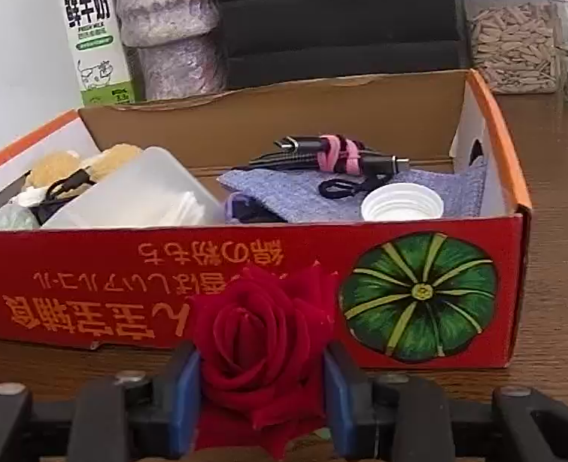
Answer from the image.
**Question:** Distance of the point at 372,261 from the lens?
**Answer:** roughly 19.9 centimeters

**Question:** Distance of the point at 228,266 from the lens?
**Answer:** roughly 21.4 centimeters

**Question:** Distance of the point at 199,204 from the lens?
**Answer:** roughly 28.9 centimeters

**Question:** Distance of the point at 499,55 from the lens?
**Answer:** roughly 54.3 centimeters

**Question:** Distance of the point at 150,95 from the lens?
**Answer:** roughly 67.9 centimeters

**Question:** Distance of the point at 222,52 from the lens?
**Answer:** roughly 67.5 centimeters

